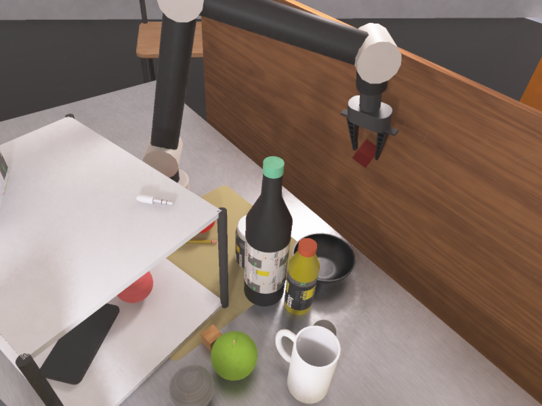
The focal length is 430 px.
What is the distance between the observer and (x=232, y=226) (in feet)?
3.04

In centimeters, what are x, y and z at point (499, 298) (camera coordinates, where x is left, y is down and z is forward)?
(-47.5, 19.8, 88.4)

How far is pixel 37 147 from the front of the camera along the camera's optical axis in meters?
0.70

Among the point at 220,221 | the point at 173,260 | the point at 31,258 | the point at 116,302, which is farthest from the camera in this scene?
the point at 173,260

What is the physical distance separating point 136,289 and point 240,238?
20.2cm

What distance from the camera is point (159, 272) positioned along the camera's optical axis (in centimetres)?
81.1

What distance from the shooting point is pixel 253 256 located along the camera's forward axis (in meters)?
0.70

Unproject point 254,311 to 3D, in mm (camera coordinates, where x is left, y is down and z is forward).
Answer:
(30, 197, 771)

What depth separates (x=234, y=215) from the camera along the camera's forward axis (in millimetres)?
950

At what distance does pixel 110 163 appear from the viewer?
26.89 inches

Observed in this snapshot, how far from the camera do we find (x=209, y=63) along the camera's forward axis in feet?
4.78

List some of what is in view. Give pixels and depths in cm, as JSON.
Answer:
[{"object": "ball", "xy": [191, 386], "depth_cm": 60.0}, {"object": "plug", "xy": [153, 200], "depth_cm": 61.3}, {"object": "bottle", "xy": [302, 278], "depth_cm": 69.8}]

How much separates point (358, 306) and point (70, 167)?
553 millimetres

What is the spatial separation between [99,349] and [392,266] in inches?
28.93

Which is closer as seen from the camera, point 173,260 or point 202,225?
point 202,225

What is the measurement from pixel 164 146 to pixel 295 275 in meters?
0.40

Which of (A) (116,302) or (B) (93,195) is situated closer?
(B) (93,195)

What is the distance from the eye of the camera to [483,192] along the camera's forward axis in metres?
0.82
